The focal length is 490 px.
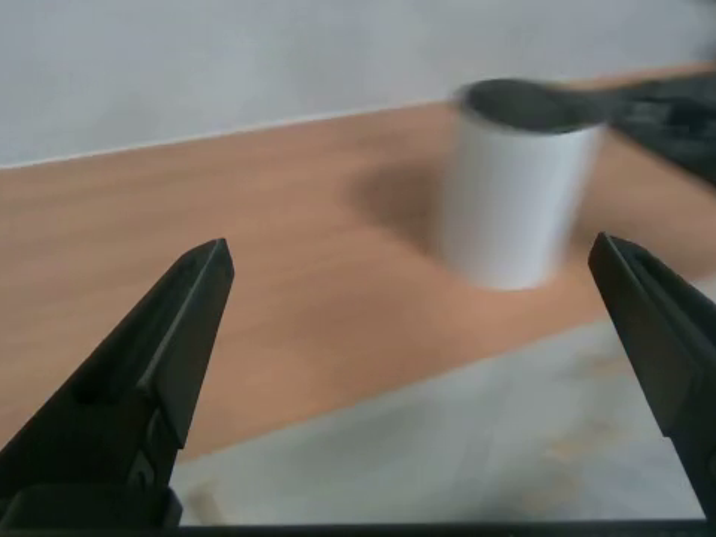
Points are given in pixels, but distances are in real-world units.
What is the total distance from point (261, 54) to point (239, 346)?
1.640 feet

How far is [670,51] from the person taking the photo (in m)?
1.080

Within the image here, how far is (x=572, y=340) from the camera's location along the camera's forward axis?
1.607ft

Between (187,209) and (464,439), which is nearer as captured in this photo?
(464,439)

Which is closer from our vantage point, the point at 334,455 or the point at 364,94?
the point at 334,455

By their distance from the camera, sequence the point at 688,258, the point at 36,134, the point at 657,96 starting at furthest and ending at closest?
the point at 657,96 → the point at 36,134 → the point at 688,258

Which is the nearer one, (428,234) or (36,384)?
(36,384)

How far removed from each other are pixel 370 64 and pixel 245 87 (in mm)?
216

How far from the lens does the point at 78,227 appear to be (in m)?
0.609

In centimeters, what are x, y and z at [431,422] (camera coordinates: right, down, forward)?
(7.4, 15.5, 48.2)

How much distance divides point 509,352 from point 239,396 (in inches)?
10.07

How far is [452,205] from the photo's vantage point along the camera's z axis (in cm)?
48.5

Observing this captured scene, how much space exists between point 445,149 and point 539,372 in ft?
1.333

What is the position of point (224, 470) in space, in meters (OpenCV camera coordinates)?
(-0.113, 0.172, 0.414)

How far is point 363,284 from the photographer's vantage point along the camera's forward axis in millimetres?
530

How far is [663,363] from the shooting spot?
0.094 meters

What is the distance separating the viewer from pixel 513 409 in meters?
0.450

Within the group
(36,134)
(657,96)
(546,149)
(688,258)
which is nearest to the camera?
(546,149)

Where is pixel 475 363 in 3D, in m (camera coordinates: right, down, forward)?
(0.111, 0.089, 0.454)

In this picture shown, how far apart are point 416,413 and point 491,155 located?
26.3 cm

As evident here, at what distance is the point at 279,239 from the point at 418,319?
0.202 m

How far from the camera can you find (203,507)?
0.443m

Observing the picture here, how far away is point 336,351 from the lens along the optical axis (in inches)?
18.25
